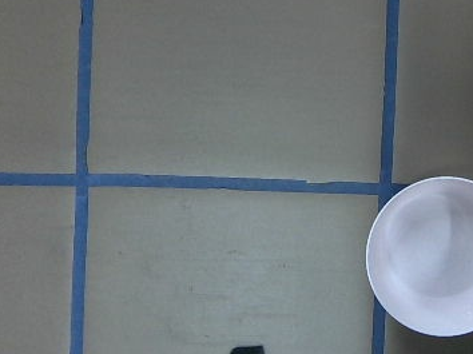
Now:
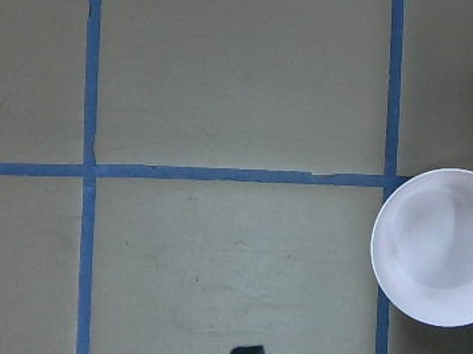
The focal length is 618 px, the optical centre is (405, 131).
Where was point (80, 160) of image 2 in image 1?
[73, 170]
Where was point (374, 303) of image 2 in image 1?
[370, 313]
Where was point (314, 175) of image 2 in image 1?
[309, 183]
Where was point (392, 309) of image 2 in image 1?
[388, 318]
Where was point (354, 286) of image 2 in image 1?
[350, 295]
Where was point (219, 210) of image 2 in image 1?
[213, 219]
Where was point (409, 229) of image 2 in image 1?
[405, 237]
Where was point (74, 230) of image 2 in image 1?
[66, 240]
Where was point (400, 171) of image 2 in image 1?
[395, 179]
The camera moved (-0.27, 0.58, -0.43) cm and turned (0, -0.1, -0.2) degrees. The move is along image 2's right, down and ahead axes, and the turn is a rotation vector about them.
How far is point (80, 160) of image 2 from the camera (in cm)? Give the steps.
Same point in image 1: (73, 170)
Lens distortion: small
With the camera's turn undone = (73, 170) rotated by (0, 0.1, 0.2) degrees = (74, 169)
Disparity in y = 169 - 160 = 9 px, too small to triangulate
Depth by eye ~ 49.7 cm
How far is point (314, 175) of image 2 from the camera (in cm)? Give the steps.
Same point in image 1: (309, 183)
Lens distortion: small
With the camera's turn undone = (309, 183) rotated by (0, 0.1, 0.2) degrees = (310, 183)
Disparity in y = 183 - 175 = 8 px, too small to triangulate
Depth by eye ~ 50.6 cm
